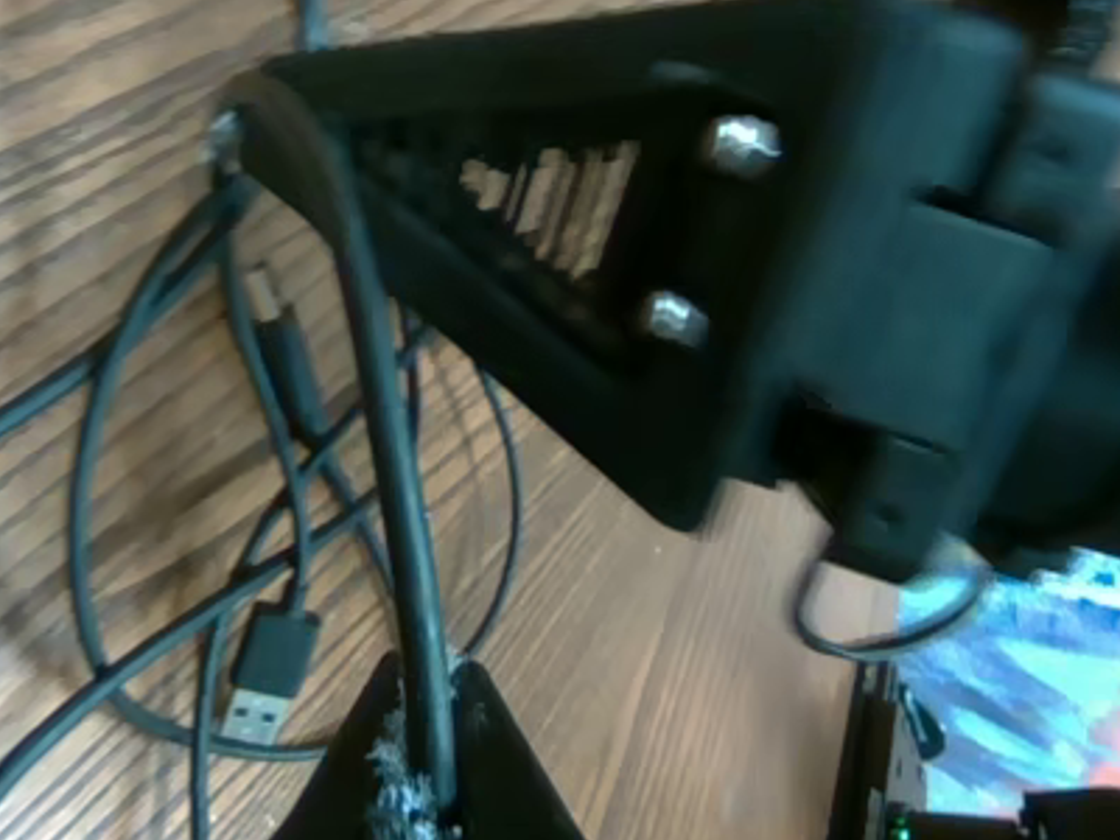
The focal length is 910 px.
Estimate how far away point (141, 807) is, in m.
0.179
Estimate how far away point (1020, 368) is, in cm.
10.5
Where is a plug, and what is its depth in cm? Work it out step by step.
Location: (275, 659)
Endpoints: (249, 739), (289, 611)
Size in pixels = √((289 − 249)² + (739 − 611)²) = 134 px
Actual size ≈ 3.0 cm
Depth = focal length × actual size ÷ size in pixels = 910 × 3.0 ÷ 134 = 20.4 cm
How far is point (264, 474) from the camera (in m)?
0.221
